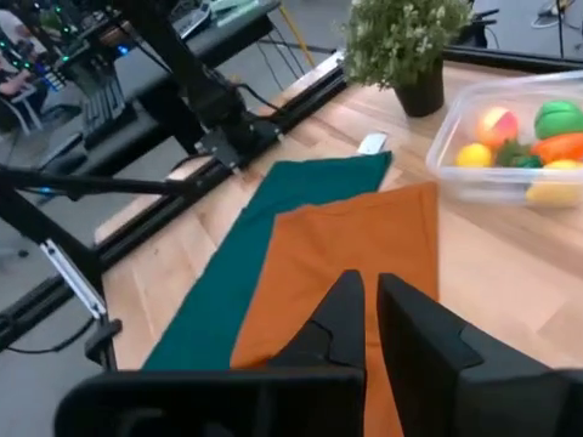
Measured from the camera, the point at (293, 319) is 436 mm away.
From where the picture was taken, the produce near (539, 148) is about 409 mm away.
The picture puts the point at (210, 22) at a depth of 1060 mm.
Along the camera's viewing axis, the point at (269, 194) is 655 mm out.
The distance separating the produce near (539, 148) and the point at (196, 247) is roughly 506 mm.
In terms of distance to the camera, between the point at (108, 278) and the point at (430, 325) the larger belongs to the point at (108, 278).
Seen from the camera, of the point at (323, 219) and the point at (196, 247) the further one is the point at (196, 247).
